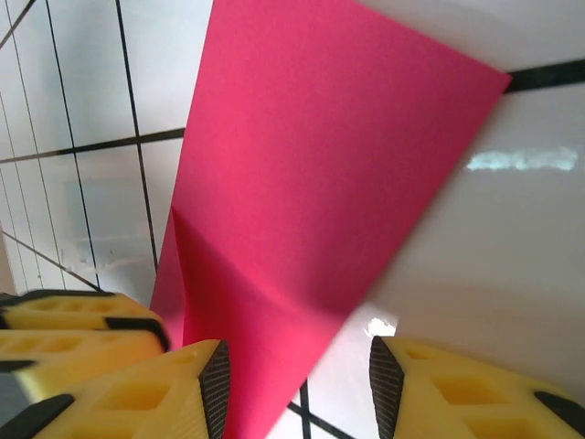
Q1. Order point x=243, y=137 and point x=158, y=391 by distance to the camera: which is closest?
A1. point x=158, y=391

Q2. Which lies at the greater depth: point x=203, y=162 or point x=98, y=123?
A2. point x=98, y=123

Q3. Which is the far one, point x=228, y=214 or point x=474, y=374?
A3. point x=228, y=214

